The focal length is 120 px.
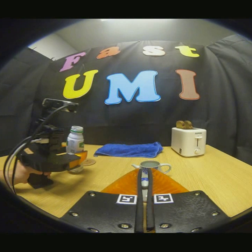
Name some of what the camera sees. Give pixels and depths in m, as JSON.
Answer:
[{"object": "small teapot lid", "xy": [144, 182], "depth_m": 0.102}]

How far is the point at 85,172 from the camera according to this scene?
0.35 metres

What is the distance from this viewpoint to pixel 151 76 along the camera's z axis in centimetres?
67.9

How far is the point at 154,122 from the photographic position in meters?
0.69

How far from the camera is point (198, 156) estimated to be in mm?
431

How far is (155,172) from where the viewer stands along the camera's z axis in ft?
0.40

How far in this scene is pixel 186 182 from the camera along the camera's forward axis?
24.3cm

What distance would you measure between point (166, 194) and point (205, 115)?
737 mm

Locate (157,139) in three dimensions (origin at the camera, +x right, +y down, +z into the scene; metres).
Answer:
(0.202, 0.093, 0.702)

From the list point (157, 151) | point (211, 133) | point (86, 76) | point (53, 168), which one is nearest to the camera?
point (53, 168)

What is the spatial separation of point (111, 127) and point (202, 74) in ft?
2.53

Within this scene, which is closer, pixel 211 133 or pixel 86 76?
pixel 211 133

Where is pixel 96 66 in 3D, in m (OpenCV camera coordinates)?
(-0.243, -0.554, 0.806)

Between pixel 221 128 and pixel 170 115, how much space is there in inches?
14.09

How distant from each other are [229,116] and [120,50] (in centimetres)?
98.0

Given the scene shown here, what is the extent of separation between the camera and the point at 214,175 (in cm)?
23.7

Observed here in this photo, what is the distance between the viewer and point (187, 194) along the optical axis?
2.44 inches

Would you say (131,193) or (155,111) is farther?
(155,111)
